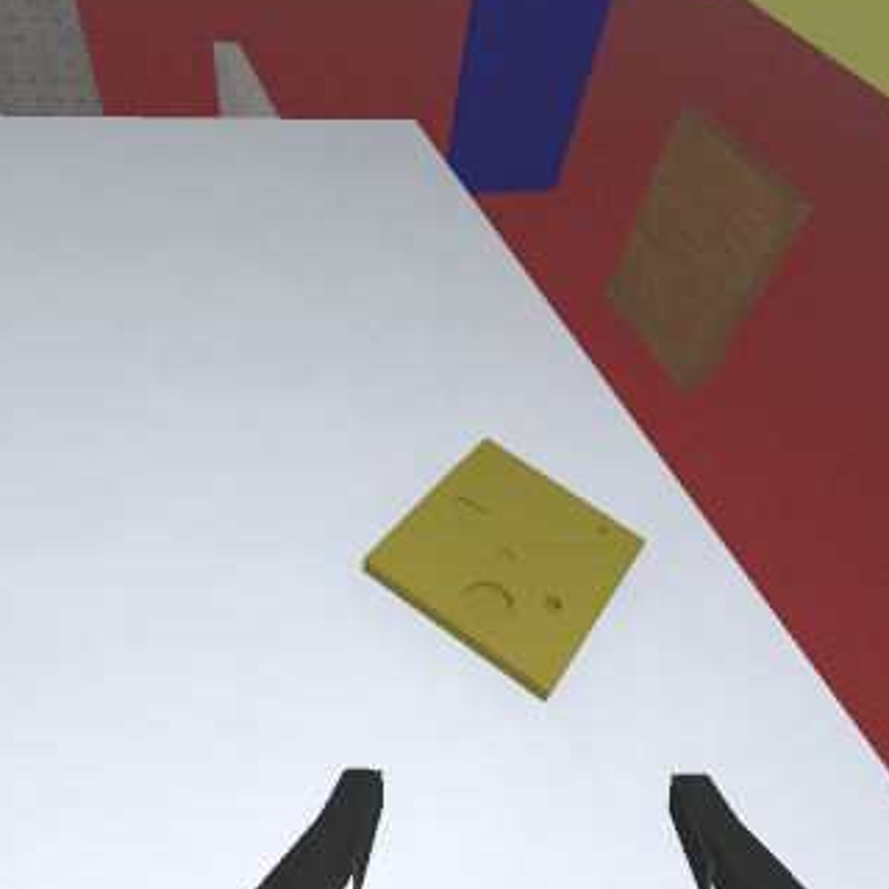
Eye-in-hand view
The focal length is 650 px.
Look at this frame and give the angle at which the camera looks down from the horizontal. 48 deg.
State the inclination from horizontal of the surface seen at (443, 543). 0 deg.
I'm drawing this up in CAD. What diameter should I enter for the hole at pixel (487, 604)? 3cm.
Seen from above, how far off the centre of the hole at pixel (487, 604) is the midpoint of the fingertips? 14cm.
